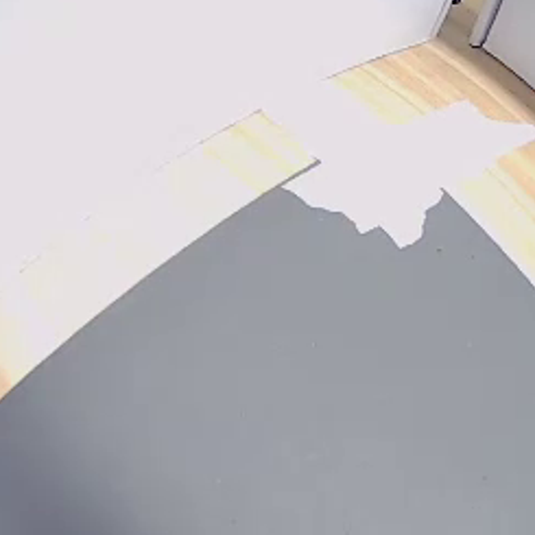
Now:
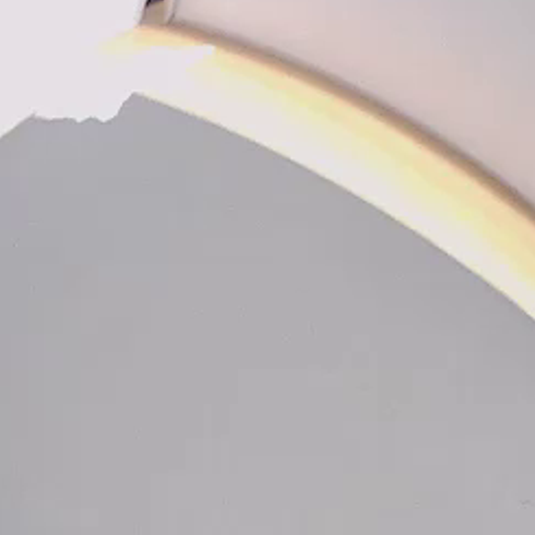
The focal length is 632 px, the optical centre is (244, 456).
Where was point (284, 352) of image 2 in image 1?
out of view
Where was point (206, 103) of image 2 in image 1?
out of view
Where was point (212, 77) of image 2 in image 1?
out of view
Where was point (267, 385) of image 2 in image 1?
out of view
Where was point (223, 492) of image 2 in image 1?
out of view
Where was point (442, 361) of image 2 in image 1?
out of view
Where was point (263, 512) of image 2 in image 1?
out of view
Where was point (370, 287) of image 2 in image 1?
out of view
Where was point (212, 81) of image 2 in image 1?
out of view
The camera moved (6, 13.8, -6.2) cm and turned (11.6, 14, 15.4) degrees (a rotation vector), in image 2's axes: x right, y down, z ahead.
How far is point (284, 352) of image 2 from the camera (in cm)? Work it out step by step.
In image 1: out of view, so can't triangulate
Depth ≈ 22.9 cm
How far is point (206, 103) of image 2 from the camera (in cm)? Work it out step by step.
In image 1: out of view, so can't triangulate
Depth ≈ 27.8 cm
